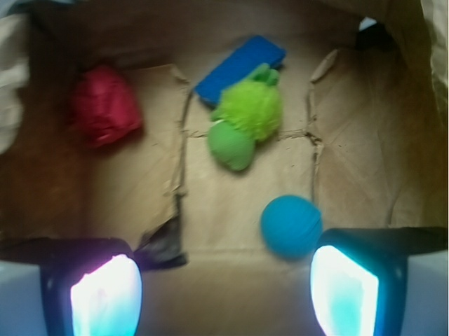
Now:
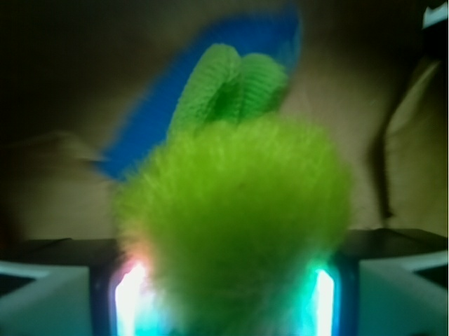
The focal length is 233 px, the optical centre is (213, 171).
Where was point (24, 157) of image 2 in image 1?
[151, 74]
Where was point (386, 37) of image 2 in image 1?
[332, 36]
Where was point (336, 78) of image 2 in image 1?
[301, 56]
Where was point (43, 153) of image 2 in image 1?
[160, 73]
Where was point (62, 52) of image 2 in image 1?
[176, 29]
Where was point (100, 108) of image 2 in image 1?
[188, 57]
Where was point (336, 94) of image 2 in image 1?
[299, 64]
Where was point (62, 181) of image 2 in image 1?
[167, 86]
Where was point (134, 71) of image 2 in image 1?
[205, 42]
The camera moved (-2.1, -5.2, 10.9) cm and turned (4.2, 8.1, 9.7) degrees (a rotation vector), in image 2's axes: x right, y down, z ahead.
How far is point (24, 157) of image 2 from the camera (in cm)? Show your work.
In image 1: (151, 74)
Lens distortion: too large to triangulate
Depth ≈ 8.3 cm
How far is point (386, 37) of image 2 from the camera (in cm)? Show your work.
In image 1: (332, 36)
Lens distortion: too large to triangulate
Depth ≈ 8.9 cm
